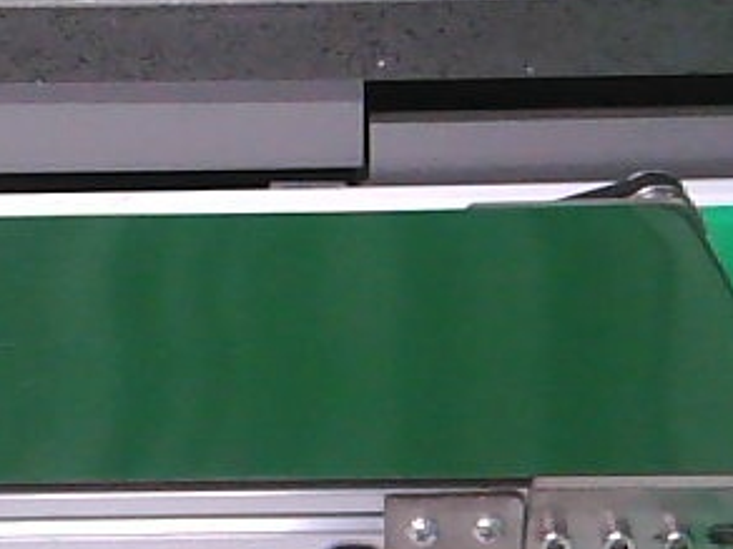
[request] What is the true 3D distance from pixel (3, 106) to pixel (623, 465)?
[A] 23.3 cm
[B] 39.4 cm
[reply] B
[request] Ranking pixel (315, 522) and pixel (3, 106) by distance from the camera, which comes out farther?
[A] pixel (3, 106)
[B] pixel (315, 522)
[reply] A
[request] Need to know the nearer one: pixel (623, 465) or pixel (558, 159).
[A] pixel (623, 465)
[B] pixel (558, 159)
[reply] A
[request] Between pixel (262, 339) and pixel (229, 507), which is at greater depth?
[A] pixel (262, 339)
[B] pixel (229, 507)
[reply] A
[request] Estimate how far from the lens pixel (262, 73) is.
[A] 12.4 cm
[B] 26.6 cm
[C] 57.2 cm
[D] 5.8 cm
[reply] C
